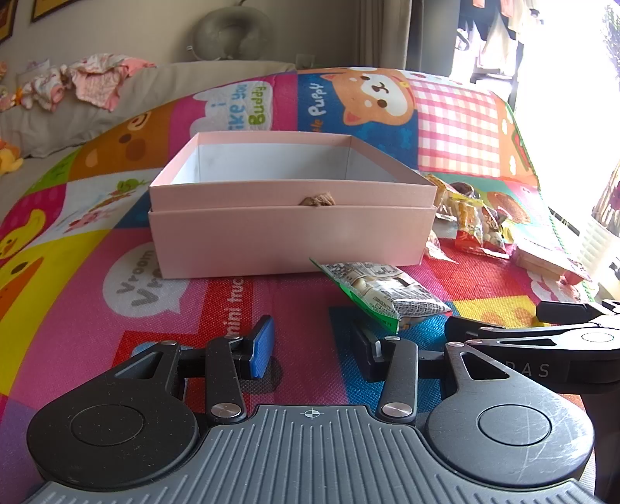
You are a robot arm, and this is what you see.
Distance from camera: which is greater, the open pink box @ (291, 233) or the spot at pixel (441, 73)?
The spot at pixel (441, 73).
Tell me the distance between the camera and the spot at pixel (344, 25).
947 millimetres.
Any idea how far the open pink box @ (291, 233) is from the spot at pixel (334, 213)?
31 millimetres.
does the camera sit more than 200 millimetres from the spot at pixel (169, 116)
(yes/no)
Yes.
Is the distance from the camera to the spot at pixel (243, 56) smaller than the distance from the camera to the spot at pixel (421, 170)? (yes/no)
No.
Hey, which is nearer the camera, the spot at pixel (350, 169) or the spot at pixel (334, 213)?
The spot at pixel (334, 213).
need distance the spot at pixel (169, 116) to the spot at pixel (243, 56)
749 millimetres.
